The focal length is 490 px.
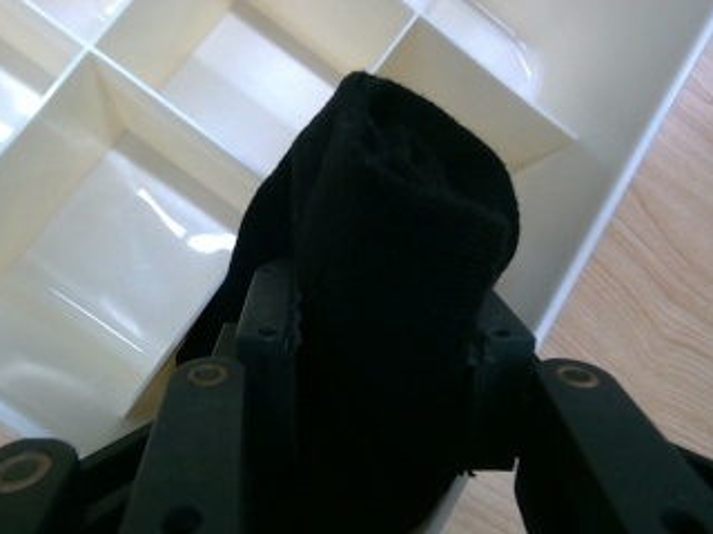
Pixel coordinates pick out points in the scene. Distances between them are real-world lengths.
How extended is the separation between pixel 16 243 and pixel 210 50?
3.50 inches

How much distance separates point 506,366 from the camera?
7.5cm

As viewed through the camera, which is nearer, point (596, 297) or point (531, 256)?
point (531, 256)

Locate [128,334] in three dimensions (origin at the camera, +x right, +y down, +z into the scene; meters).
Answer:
(-0.072, 0.021, 0.147)

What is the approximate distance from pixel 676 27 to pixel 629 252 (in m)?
0.094

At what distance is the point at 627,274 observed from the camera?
202mm

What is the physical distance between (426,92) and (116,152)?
0.102 metres

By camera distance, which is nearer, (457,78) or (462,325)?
(462,325)

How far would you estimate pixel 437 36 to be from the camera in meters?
0.134

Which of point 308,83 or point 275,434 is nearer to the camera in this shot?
point 275,434

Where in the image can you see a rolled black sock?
(395, 277)

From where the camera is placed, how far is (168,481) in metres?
0.050

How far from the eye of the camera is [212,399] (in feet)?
0.208

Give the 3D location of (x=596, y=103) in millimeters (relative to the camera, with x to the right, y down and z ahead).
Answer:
(71, -49, 150)

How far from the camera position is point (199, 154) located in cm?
13.0

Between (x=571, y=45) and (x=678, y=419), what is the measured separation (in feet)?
0.495

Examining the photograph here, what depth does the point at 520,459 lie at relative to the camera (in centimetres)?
7.7

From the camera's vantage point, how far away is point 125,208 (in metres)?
0.150
